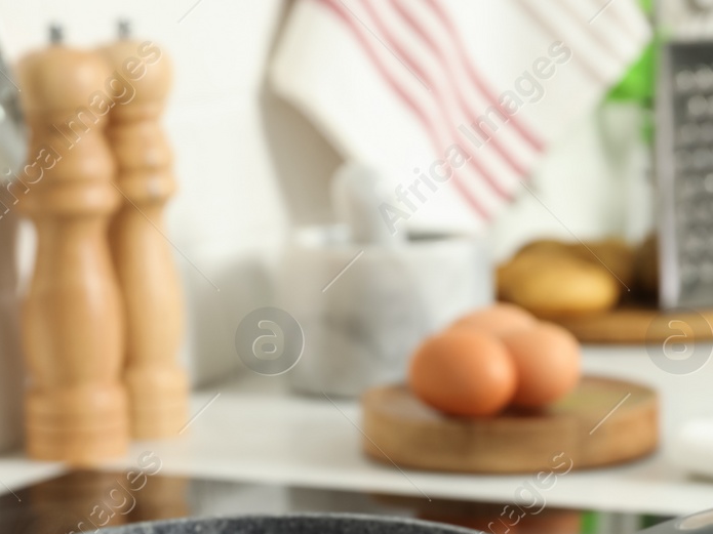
In this picture, how far from the camera is the wooden salt mill located at 72,264?
[1] 48 centimetres [2] 78 centimetres [3] 127 centimetres [4] 205 centimetres
=> 3
Need depth of the spot at pixel 612,327 from the camera.
[1] 75 centimetres [2] 160 centimetres
=> 2
Determine whether the spot at pixel 703,336 is positioned at a distance of less than 400 centimetres from the camera.
[1] Yes [2] No
=> 1
How far is the spot at pixel 612,327 away from the wooden salt mill located at 72,264?
[1] 65 centimetres [2] 43 centimetres
=> 2
What depth would a depth sensor at the camera report for the spot at pixel 521,441?
[1] 190 centimetres [2] 127 centimetres
=> 2
Judging from the image, how far is the spot at pixel 521,441 from the spot at pixel 17,408?
[1] 40 centimetres [2] 25 centimetres [3] 65 centimetres
=> 2
Depth to the spot at pixel 17,408, please.
[1] 132 centimetres [2] 87 centimetres
=> 1
